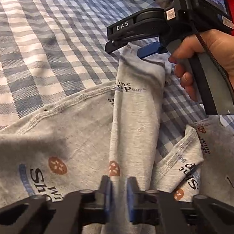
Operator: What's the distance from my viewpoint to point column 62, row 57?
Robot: 10.9 inches or so.
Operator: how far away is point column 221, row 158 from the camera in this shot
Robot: Depth: 12.3 inches.
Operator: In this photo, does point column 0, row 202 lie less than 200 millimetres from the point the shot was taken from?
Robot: Yep
